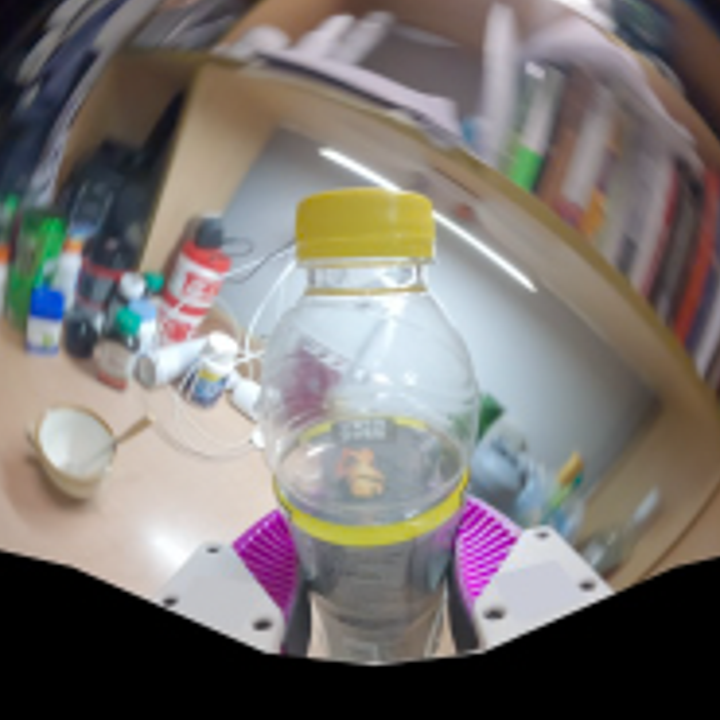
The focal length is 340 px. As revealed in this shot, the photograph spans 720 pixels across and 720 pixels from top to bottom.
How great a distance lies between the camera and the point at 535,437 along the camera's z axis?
0.674 metres

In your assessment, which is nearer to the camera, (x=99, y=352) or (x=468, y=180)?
(x=468, y=180)

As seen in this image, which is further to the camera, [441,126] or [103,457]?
[103,457]

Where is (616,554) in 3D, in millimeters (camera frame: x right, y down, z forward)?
(436, 340, 374)

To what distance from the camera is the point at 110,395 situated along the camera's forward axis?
0.381 metres

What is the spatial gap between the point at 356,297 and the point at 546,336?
0.672 m

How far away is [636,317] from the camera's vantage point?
280 mm

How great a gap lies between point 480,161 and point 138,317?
1.478 ft

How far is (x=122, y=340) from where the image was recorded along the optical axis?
0.370 meters

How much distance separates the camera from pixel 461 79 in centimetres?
49.6

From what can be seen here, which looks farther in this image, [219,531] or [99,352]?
[99,352]

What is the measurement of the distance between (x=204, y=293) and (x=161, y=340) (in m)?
0.116

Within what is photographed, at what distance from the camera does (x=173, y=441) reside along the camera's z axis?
0.401 m

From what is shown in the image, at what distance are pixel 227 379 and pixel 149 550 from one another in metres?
0.306

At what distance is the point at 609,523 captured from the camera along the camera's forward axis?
462 mm

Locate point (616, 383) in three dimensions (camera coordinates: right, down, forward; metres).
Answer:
(0.577, 0.055, 0.603)

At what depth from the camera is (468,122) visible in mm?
324
